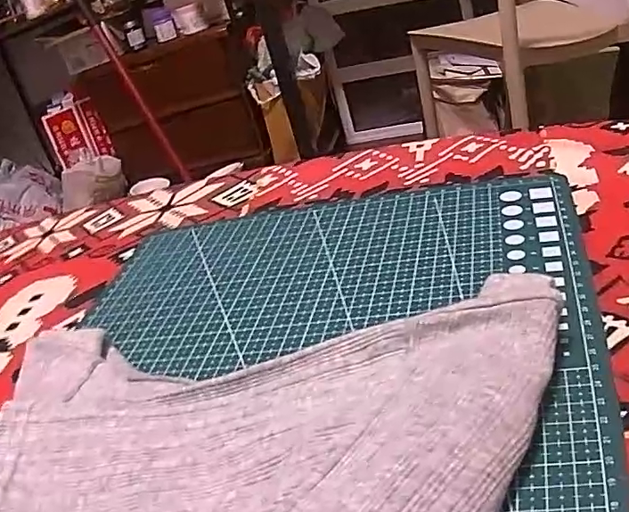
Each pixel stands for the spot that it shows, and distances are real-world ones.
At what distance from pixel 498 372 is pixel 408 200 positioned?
0.21 m

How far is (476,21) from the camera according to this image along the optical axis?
124.4cm

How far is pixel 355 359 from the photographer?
265mm

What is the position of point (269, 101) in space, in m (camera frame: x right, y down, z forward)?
(-0.125, -0.438, 1.829)

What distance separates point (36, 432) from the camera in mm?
261

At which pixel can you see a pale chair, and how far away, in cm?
(543, 8), 126.0 cm

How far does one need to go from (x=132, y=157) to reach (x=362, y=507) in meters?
1.95

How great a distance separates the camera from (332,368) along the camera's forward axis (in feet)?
0.87

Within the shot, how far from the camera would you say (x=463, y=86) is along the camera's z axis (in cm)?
170.7

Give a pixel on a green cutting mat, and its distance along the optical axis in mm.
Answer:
(311, 267), 380 mm

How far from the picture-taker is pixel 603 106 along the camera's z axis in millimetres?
1570

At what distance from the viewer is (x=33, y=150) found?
2408mm

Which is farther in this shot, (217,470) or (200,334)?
(200,334)

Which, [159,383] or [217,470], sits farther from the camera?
[159,383]

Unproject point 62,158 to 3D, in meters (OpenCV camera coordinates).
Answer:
(-0.844, -0.357, 2.126)

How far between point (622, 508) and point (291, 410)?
0.414ft

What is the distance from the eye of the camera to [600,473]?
0.20 metres

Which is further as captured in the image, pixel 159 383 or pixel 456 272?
pixel 456 272

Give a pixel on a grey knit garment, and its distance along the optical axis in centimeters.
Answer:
[266, 465], 22.3 centimeters

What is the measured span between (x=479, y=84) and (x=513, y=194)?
1.40 m
